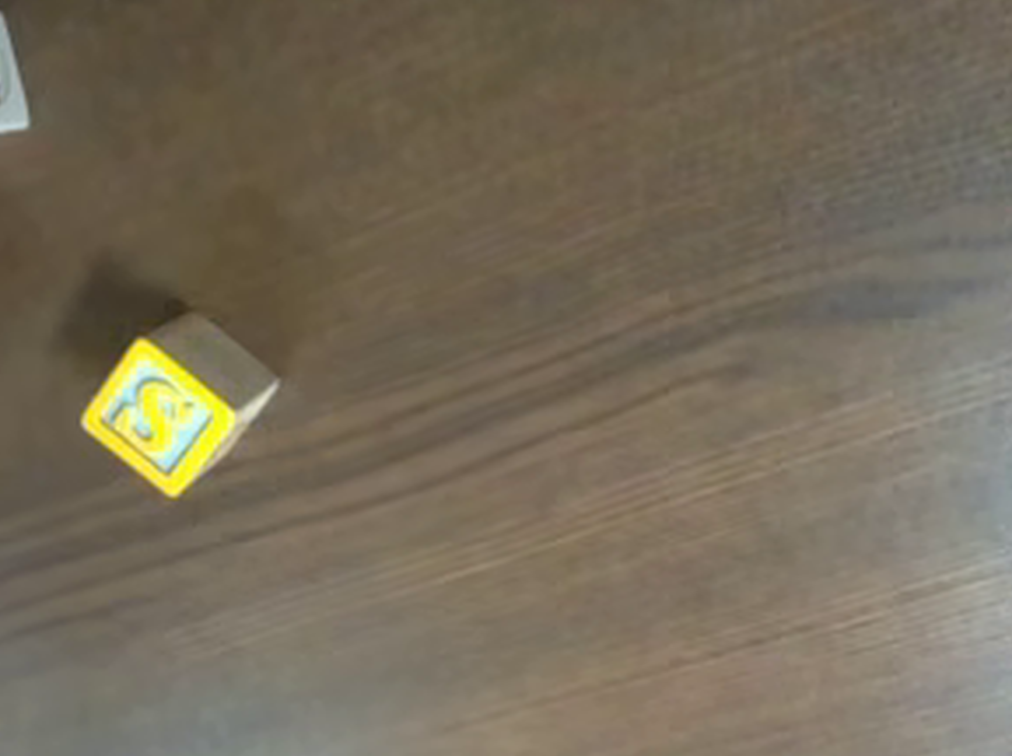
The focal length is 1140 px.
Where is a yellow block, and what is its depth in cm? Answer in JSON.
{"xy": [155, 418], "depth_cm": 28.0}
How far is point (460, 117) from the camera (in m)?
0.280
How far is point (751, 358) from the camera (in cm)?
28.7
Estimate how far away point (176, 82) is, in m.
0.287
